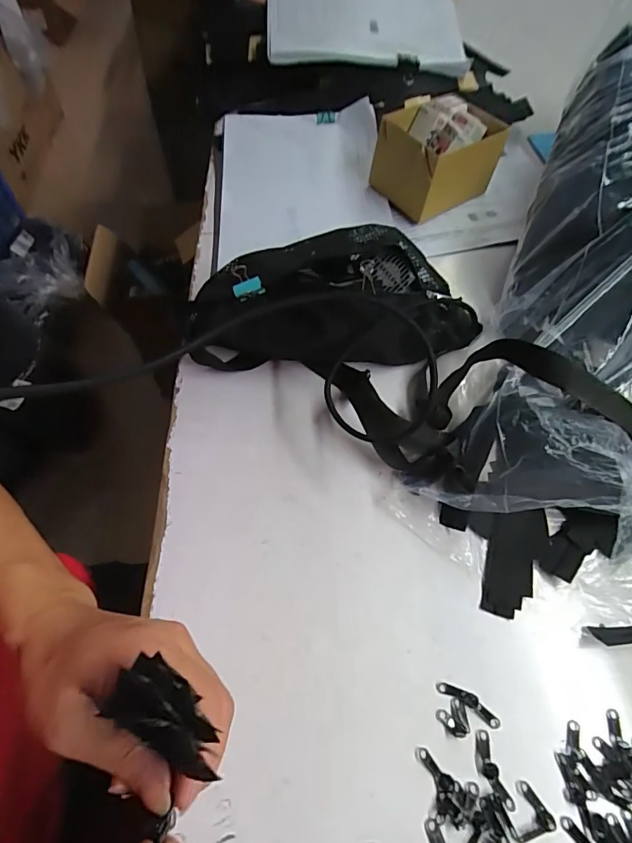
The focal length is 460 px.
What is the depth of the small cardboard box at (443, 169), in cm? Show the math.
Edge pixels: (373, 154), (502, 153)
Actual span ≈ 16.5 cm
Span in pixels = sqrt((502 - 373)^2 + (154 - 153)^2) = 129 px
Depth = focal length * actual span / span in pixels = 460 * 16.5 / 129 = 58.8 cm
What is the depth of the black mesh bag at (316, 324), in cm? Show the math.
Edge pixels: (186, 326), (477, 317)
Actual span ≈ 28.8 cm
Span in pixels = sqrt((477 - 186)^2 + (326 - 317)^2) = 291 px
Depth = focal length * actual span / span in pixels = 460 * 28.8 / 291 = 45.5 cm
